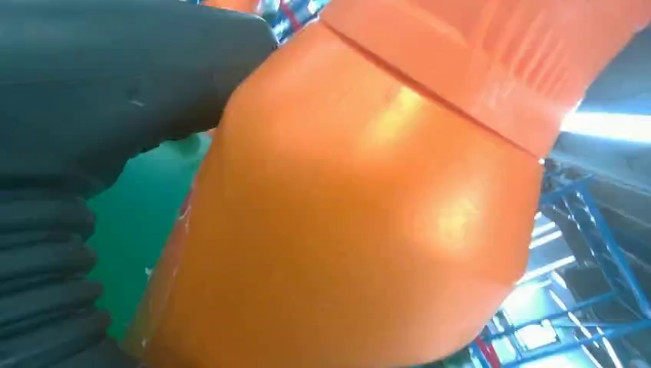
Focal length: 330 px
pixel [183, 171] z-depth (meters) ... 0.59
